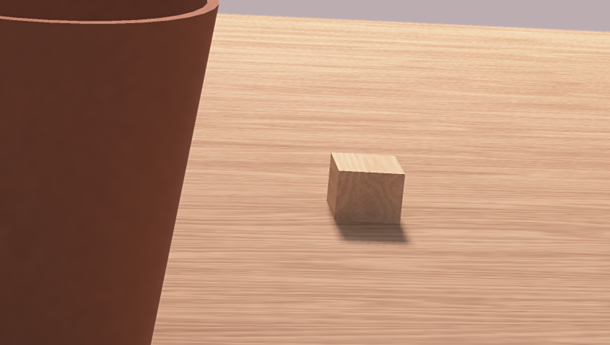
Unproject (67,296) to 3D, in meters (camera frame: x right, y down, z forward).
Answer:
(-0.059, 0.031, 0.417)

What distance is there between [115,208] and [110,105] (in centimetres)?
2.8

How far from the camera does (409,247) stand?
0.593m

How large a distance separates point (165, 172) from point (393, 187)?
8.05 inches

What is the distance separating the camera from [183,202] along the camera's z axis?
2.046 ft

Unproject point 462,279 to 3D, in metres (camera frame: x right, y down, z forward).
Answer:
(0.053, 0.036, 0.564)

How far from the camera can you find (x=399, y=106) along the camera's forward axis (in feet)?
2.647

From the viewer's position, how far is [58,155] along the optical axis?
1.315ft

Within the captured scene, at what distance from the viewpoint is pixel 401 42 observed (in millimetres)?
968

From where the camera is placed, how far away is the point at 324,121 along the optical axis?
0.764 meters

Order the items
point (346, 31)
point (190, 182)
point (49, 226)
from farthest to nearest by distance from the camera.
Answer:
1. point (346, 31)
2. point (190, 182)
3. point (49, 226)

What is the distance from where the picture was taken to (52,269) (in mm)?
413

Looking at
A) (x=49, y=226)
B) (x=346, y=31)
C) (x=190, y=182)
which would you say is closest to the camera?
(x=49, y=226)

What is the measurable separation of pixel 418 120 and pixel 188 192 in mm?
178

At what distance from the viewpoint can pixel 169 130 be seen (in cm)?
41.8

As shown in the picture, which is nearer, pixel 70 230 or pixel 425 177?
pixel 70 230

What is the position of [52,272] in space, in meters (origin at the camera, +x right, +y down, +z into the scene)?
(-0.063, 0.025, 0.413)

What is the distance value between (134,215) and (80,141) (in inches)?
1.09

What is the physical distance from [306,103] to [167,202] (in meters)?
0.370

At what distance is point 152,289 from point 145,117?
5.3 centimetres

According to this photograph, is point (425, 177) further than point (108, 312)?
Yes

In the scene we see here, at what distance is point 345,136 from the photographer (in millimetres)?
742

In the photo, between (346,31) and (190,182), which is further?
(346,31)
